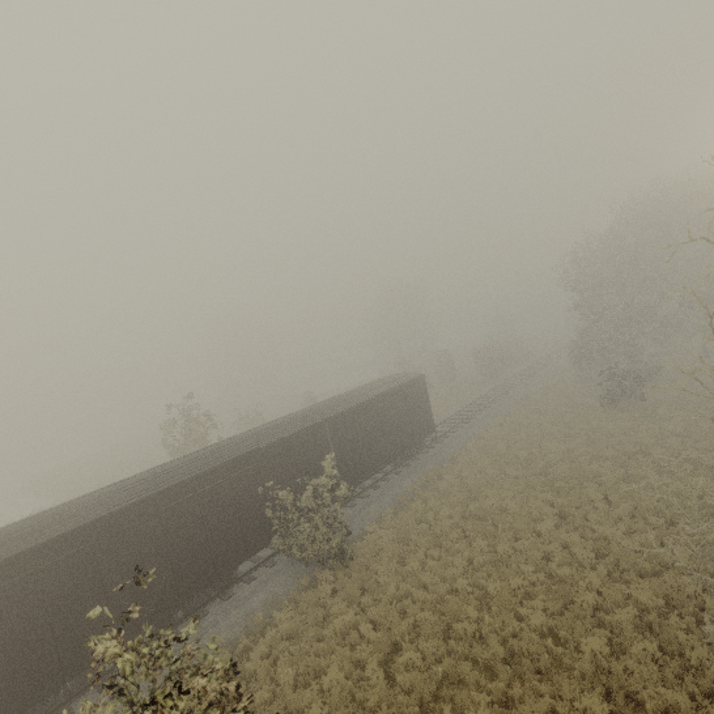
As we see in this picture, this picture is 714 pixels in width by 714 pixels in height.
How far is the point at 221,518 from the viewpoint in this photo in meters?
14.5

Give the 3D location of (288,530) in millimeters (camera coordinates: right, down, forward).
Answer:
(-2488, 6203, 14964)

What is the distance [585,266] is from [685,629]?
3080 cm

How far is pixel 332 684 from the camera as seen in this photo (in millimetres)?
10407

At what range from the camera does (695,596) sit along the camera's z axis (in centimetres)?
1170

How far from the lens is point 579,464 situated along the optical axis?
2132 cm

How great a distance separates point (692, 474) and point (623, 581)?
721cm

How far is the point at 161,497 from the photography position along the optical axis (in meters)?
13.0

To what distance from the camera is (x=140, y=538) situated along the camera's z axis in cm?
1234

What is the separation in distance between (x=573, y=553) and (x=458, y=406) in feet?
75.3

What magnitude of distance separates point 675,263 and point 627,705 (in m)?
34.3

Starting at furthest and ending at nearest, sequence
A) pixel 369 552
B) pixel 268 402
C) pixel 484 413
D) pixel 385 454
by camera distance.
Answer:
pixel 268 402, pixel 484 413, pixel 385 454, pixel 369 552

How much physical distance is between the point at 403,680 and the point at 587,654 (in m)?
4.34

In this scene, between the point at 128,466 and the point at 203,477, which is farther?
the point at 128,466

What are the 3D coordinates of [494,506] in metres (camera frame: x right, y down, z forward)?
(5.87, 6.46, 18.51)

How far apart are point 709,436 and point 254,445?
21.7 metres

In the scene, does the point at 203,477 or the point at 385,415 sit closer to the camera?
the point at 203,477

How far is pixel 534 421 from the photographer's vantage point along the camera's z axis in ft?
93.7

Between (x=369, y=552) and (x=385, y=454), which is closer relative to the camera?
(x=369, y=552)

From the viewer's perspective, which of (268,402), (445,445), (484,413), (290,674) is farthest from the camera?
(268,402)

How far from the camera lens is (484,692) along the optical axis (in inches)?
394

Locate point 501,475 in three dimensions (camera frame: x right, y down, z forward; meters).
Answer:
(7.17, 5.95, 21.55)
